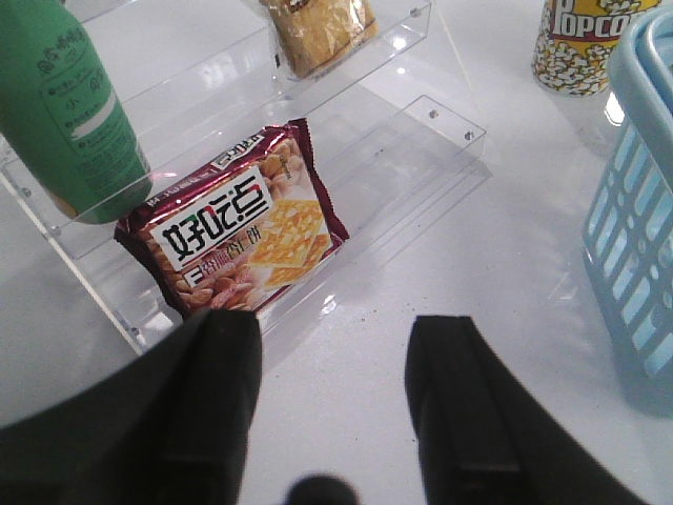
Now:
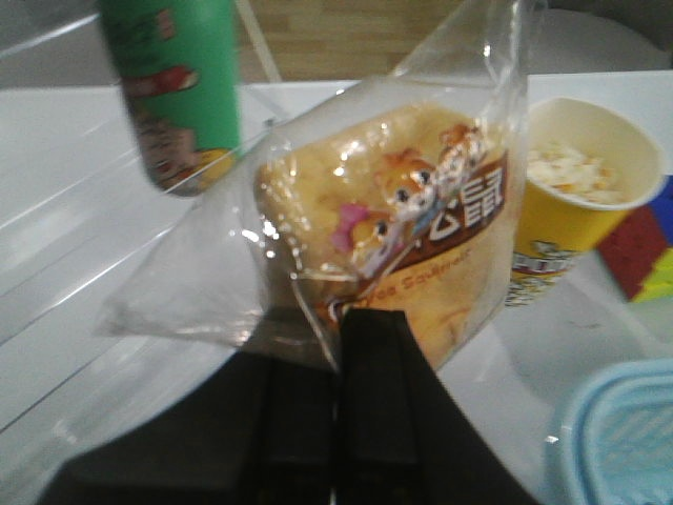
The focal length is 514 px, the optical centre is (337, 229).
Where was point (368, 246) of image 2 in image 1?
out of view
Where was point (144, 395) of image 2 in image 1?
hidden
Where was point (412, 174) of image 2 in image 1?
out of view
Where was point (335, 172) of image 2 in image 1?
out of view
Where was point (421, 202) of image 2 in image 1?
out of view
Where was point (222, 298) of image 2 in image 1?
out of view
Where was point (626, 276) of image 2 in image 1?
out of view
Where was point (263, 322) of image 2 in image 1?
on the gripper
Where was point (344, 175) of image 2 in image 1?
out of view
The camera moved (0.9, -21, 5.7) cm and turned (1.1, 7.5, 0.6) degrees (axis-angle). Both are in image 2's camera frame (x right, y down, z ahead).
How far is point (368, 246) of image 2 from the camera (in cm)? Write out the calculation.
Match in image 1: out of view, so can't triangulate
Depth ≈ 12.0 cm
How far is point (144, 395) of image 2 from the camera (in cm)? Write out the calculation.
Match in image 1: hidden, so can't triangulate
Depth ≈ 45.2 cm
